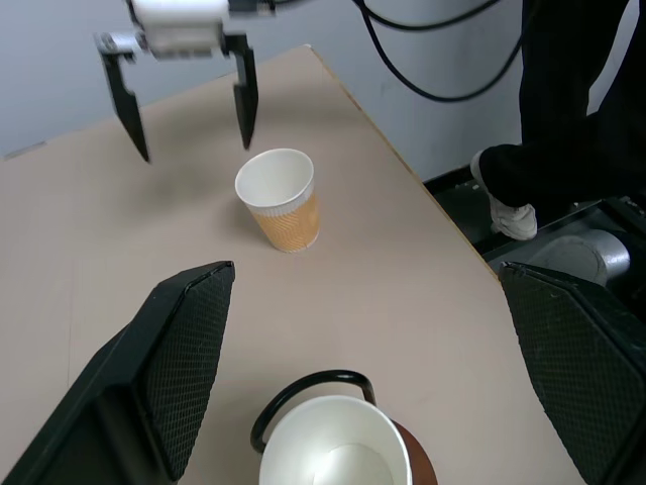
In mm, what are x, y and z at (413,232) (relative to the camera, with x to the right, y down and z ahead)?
(87, -11, 382)

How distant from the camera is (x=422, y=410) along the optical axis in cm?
29.2

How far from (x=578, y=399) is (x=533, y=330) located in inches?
0.72

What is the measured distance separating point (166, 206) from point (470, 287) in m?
0.337

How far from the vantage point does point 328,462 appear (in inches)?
9.94

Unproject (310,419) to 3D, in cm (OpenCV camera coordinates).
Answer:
(-0.7, 9.8, 21.8)

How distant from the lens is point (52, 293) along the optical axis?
413 millimetres

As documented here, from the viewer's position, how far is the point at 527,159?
33.41 inches

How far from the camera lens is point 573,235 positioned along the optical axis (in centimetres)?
43.9

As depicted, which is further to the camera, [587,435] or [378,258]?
[378,258]

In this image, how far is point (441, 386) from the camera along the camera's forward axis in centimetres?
29.9

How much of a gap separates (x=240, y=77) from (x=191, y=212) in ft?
0.567

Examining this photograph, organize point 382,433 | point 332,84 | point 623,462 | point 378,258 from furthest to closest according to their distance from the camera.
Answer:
point 332,84, point 378,258, point 382,433, point 623,462

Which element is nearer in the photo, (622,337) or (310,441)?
(622,337)

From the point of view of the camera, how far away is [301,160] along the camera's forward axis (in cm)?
35.5

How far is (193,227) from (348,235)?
0.557 feet

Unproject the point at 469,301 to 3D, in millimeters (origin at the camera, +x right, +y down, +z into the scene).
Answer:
(125, 48, 334)

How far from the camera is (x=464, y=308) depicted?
1.086 ft

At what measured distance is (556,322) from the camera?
78 millimetres

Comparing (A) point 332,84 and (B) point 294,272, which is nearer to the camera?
(B) point 294,272

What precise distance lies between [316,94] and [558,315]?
505mm

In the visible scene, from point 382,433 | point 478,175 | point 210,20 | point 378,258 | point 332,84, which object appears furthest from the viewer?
point 478,175

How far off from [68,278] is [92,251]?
37 millimetres
